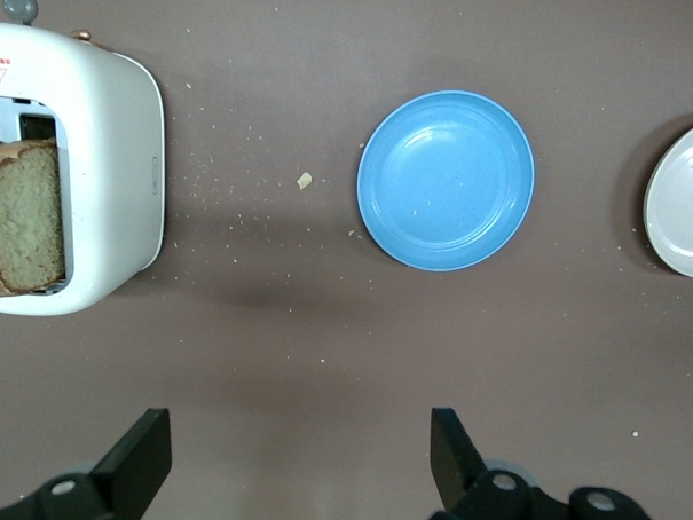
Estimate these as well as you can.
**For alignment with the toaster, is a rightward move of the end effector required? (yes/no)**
no

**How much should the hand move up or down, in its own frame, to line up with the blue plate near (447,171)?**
up: 0.121 meters

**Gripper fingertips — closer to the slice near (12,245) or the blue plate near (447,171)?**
the slice

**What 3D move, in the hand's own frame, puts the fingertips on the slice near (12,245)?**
left: 0.206 meters, up: 0.053 meters and forward: 0.140 meters

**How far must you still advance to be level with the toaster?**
0.163 meters

